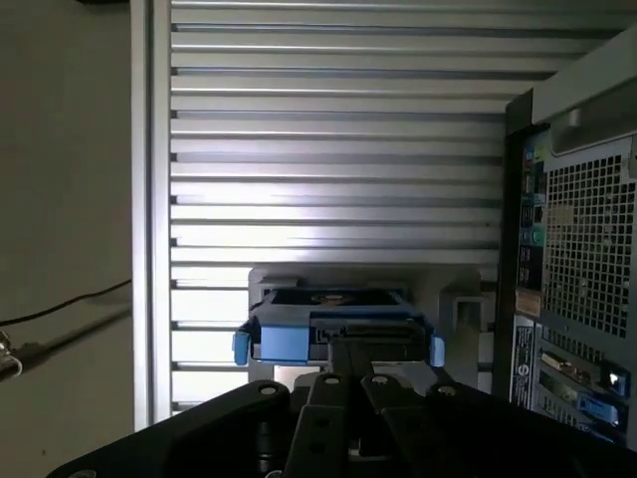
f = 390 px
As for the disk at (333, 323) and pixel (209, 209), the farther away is pixel (209, 209).
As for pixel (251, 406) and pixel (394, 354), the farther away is pixel (394, 354).
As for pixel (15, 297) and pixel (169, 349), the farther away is pixel (15, 297).
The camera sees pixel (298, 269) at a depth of 0.371 metres.
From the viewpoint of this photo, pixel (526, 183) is 0.341 metres away.
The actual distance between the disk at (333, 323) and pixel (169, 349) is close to 0.219 metres.
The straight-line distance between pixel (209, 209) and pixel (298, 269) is 0.100 metres.
